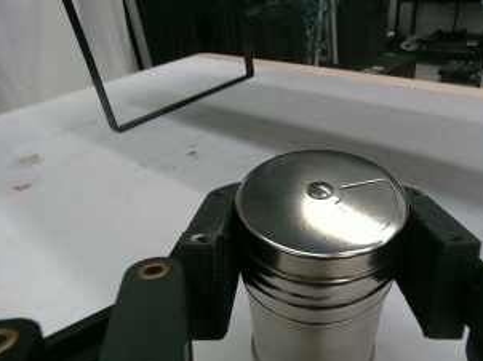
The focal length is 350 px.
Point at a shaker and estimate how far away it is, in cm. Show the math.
Pixel: (315, 312)
Opposite edges: (240, 266), (395, 266)
Span in pixels = 395 - 240 = 155 px
True span ≈ 3.8 cm
Distance from the camera = focal length · true span / span in pixels = 350 · 3.8 / 155 = 8.6 cm
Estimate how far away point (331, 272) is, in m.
0.073
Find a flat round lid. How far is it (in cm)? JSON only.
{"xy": [322, 210], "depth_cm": 8.2}
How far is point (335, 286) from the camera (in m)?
0.075
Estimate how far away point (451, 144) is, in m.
0.284
